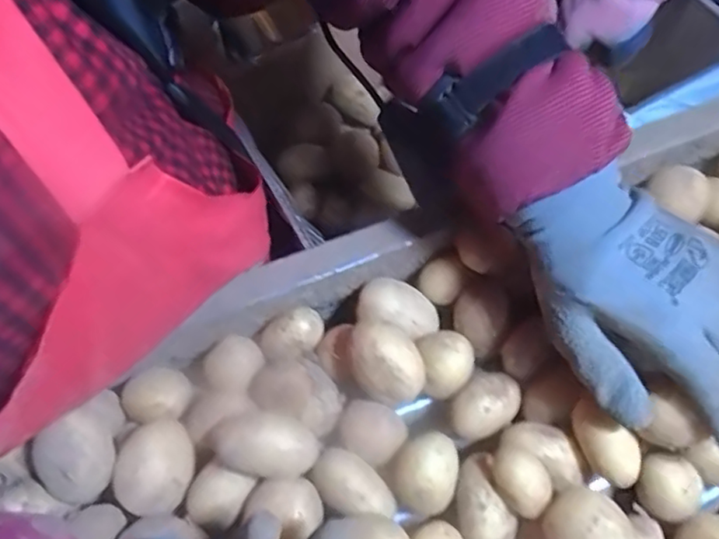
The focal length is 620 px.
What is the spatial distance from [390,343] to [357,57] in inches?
14.34

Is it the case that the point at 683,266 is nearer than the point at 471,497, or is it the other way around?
the point at 683,266

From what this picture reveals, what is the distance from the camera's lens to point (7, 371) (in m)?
0.22

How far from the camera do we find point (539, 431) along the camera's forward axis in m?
0.38

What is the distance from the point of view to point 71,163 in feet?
0.64

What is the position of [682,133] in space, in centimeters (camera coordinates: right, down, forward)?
(24.1, -10.1, 46.4)

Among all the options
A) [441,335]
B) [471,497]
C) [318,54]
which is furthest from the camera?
[318,54]

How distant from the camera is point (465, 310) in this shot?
0.42 metres

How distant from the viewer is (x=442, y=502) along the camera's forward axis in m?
0.37

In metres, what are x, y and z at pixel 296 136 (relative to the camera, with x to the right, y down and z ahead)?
(-0.068, -0.143, 0.667)

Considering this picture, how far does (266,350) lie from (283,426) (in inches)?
2.64

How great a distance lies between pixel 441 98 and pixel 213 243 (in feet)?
0.49

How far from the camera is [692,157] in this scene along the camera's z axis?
46.4cm

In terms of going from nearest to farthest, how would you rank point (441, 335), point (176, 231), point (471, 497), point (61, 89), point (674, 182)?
1. point (61, 89)
2. point (176, 231)
3. point (471, 497)
4. point (441, 335)
5. point (674, 182)

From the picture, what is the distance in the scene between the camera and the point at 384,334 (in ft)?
1.25

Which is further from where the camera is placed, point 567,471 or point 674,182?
point 674,182

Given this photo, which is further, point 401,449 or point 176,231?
point 401,449

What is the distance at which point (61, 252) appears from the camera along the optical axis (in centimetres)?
20.7

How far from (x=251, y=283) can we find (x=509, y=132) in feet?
0.63

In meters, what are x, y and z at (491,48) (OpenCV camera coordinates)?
(0.069, -0.116, 0.326)

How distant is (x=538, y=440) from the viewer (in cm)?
37.3

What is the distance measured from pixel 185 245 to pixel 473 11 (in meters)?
0.19

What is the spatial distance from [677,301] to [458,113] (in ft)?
0.49
